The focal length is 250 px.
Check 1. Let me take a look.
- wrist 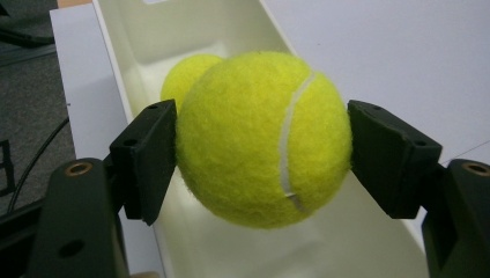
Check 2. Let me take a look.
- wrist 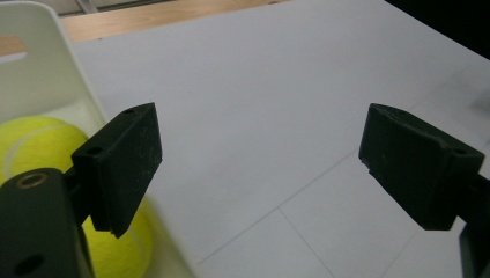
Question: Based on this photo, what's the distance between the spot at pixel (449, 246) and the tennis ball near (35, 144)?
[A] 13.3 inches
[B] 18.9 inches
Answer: [A] 13.3 inches

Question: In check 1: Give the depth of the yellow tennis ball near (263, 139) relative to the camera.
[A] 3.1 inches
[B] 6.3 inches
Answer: [A] 3.1 inches

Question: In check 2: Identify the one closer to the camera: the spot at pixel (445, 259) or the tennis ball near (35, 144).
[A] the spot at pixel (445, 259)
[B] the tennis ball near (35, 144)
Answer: [B] the tennis ball near (35, 144)

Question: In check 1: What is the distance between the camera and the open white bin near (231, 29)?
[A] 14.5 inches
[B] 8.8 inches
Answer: [B] 8.8 inches

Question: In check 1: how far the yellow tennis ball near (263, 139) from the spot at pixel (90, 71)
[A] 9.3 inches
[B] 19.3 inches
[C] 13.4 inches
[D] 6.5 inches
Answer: [A] 9.3 inches

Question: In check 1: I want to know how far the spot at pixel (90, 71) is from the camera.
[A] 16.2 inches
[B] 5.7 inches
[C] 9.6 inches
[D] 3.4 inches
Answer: [C] 9.6 inches

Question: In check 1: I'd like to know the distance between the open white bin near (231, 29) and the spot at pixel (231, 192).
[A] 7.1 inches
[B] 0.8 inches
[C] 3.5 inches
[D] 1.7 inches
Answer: [A] 7.1 inches

